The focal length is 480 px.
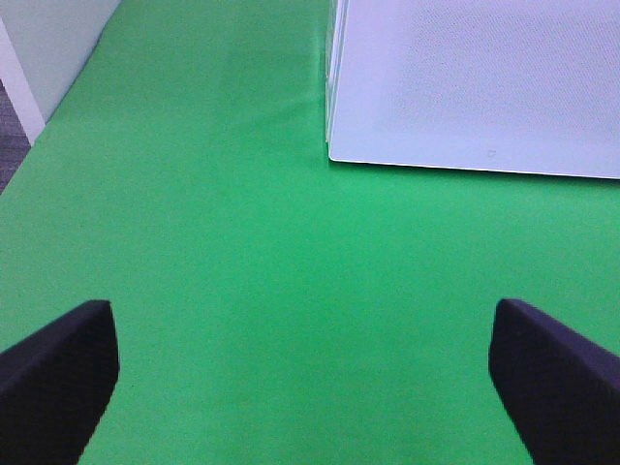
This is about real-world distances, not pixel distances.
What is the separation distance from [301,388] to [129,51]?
49.5cm

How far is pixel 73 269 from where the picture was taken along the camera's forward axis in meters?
0.412

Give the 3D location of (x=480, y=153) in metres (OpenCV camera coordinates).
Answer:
(0.171, -0.057, 0.478)

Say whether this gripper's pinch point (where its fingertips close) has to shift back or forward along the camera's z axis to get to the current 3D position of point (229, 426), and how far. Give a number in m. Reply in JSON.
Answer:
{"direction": "forward", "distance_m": 0.211}

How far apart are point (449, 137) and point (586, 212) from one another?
0.151 m

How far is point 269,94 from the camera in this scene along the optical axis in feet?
1.896

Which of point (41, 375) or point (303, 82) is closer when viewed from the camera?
point (41, 375)

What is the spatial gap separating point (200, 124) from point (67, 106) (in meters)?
0.158

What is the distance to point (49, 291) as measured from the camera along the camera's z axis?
1.306 feet

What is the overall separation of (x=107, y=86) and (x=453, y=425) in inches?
20.38

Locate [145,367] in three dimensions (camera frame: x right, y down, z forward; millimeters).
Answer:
(-121, 116, 358)

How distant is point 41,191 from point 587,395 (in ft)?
1.627

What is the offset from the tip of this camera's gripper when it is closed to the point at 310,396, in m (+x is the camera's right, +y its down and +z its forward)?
(0.002, 0.102, 0.225)

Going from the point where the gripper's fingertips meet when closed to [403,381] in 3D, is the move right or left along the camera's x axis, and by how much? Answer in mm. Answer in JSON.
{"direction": "right", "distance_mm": 70}

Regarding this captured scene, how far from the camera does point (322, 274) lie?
0.413 meters

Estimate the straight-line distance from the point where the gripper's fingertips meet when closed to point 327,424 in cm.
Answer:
24.3

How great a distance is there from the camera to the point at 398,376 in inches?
14.04

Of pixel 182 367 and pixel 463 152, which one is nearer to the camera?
pixel 182 367

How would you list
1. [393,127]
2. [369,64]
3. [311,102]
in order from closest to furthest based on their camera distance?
[369,64], [393,127], [311,102]

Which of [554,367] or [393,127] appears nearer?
[554,367]

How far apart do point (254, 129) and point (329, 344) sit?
0.266 metres

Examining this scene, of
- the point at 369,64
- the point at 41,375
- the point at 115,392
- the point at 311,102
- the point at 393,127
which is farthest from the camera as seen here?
the point at 311,102

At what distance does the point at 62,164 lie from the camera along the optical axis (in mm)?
494

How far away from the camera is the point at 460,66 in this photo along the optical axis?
0.414 metres

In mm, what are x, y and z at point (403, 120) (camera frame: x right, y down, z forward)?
(90, -86, 454)

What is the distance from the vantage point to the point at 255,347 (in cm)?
36.9

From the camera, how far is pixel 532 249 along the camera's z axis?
435mm
